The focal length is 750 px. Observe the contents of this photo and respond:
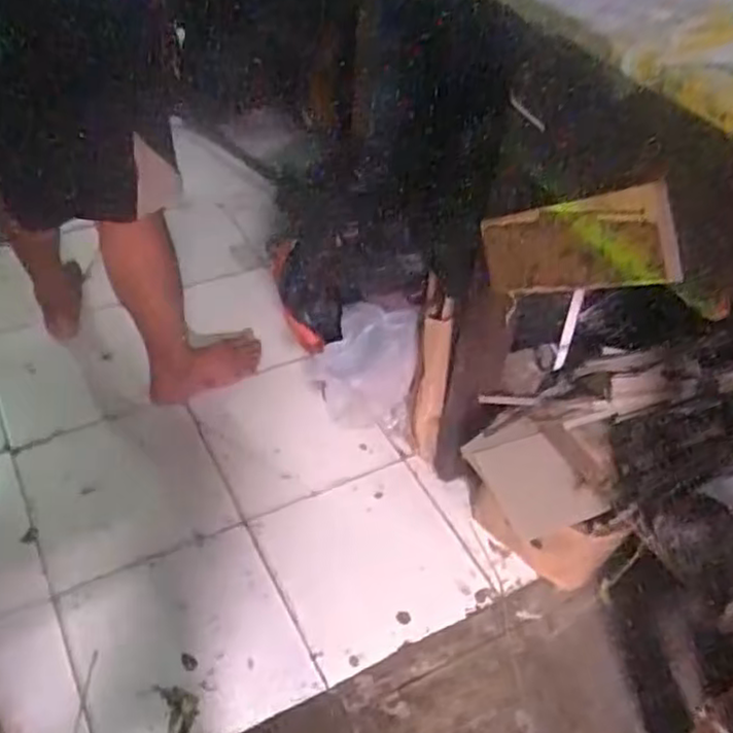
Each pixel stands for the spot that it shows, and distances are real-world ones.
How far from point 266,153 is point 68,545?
3.772 ft

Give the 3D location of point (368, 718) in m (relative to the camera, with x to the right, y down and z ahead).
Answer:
(0.002, 0.468, 1.000)

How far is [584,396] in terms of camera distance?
1064mm

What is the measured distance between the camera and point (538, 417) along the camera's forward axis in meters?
1.104

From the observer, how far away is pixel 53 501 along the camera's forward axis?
3.990ft

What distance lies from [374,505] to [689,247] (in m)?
0.730

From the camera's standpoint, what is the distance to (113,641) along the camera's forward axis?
1.036 metres

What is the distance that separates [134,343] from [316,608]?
24.63 inches

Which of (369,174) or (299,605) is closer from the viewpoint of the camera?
(299,605)

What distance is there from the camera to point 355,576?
45.22 inches

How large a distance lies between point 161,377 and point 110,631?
17.08 inches

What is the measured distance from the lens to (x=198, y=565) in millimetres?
1123

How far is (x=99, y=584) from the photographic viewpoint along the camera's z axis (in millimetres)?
1107

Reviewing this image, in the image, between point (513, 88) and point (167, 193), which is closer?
point (513, 88)

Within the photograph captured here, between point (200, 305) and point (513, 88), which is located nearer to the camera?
point (513, 88)

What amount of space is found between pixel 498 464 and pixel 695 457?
10.74 inches

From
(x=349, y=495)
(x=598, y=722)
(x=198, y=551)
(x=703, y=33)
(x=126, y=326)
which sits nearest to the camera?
(x=703, y=33)

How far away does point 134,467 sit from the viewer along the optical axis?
4.126ft

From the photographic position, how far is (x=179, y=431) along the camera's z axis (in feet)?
4.296

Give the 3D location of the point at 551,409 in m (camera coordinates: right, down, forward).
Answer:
(0.271, 0.063, 1.101)

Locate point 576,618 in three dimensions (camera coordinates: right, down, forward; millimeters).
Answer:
(315, 379, 1130)

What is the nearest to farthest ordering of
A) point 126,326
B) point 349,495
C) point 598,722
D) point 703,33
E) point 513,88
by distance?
point 703,33 < point 513,88 < point 598,722 < point 349,495 < point 126,326

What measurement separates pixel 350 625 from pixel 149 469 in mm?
428
